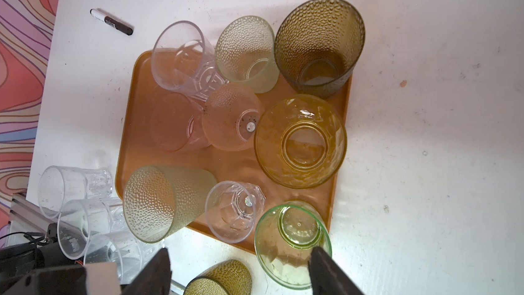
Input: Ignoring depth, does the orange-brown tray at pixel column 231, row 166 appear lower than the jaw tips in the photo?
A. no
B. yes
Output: A
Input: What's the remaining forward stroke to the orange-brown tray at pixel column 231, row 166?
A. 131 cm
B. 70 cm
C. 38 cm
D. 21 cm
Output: D
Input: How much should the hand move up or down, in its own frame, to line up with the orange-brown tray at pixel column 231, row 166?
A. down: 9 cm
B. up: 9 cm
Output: A
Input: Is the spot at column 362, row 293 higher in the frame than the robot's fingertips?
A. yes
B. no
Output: B
